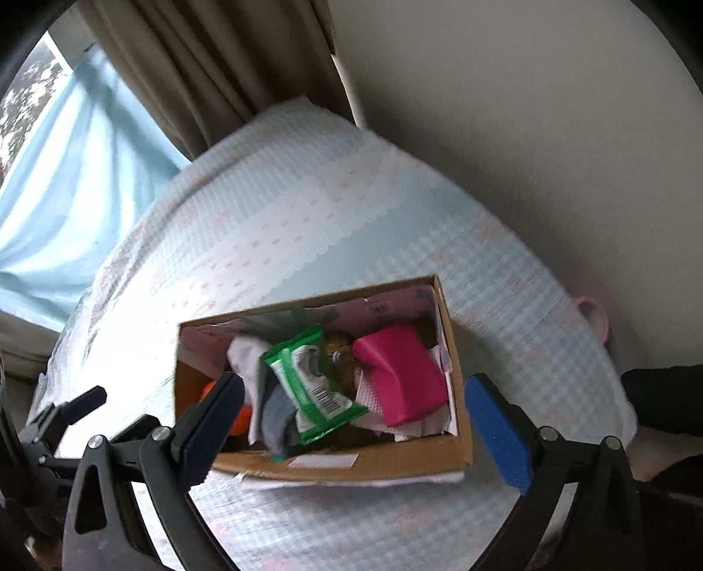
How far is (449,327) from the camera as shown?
0.725 ft

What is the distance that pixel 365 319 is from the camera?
29.5cm

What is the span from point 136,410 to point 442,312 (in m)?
0.595

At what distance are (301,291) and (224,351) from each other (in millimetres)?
146

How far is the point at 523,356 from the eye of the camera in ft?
0.916

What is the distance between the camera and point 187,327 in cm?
30.7

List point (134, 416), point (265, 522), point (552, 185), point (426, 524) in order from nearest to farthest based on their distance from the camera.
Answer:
1. point (426, 524)
2. point (265, 522)
3. point (552, 185)
4. point (134, 416)

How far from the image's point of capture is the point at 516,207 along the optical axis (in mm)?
452

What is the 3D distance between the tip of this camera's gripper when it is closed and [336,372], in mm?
165

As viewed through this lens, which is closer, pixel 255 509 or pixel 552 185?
pixel 255 509

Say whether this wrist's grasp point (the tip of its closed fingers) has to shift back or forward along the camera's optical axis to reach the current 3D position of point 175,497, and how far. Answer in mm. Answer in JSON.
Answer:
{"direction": "back", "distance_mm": 86}

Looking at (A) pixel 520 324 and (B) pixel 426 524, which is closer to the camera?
(B) pixel 426 524

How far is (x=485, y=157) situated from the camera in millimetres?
442

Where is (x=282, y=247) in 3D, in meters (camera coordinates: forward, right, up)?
(0.441, -0.116, 0.087)

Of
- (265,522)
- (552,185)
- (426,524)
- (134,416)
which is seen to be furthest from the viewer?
(134,416)

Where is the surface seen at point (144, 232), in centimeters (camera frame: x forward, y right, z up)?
(56.3, -56.3, 18.1)

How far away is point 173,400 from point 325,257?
299 mm

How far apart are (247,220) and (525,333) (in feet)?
1.672

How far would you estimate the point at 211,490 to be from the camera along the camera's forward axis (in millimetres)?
305

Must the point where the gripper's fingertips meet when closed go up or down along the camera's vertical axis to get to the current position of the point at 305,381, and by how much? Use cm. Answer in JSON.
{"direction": "down", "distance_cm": 4.1}

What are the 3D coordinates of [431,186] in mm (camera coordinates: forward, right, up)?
(427, 140, 194)

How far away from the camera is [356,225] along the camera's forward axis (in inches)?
16.64

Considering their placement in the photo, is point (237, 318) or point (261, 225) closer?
point (237, 318)

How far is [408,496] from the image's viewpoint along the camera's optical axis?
249 mm

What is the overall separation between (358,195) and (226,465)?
444 millimetres

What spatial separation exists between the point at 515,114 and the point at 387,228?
0.982ft

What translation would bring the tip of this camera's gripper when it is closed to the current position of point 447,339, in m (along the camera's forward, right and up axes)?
(0.094, 0.082, 0.001)
